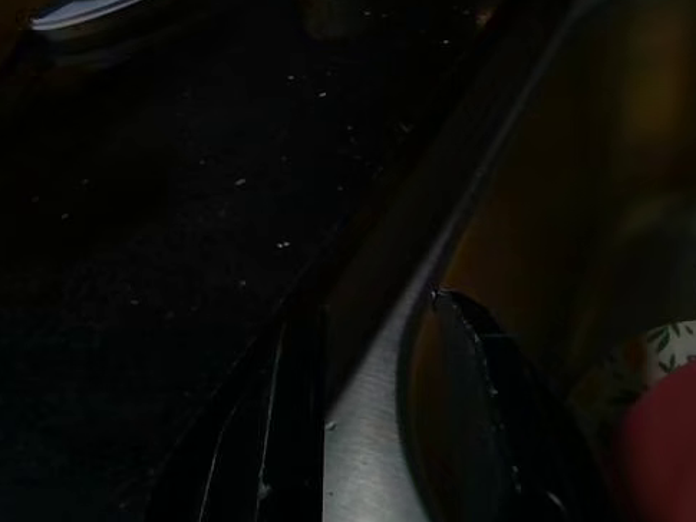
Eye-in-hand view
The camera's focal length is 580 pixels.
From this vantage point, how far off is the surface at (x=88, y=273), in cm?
I'd say 19.5 centimetres.
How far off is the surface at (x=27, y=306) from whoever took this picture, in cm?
That's 19.1 centimetres.
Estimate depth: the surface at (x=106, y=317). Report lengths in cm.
I'd say 17.5 centimetres.
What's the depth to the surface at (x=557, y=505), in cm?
The camera is 6.7 centimetres from the surface at (x=557, y=505).
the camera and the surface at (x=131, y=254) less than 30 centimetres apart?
Yes.
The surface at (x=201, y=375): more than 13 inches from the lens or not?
No.
